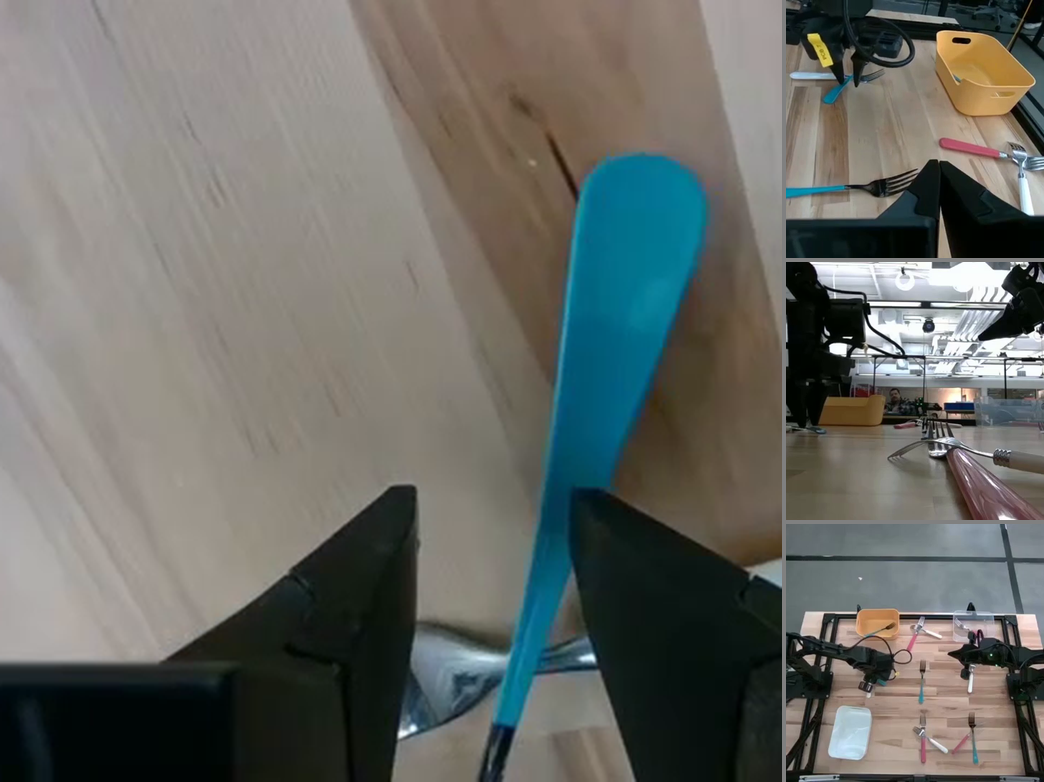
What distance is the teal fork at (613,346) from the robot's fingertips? approx. 0.032 meters
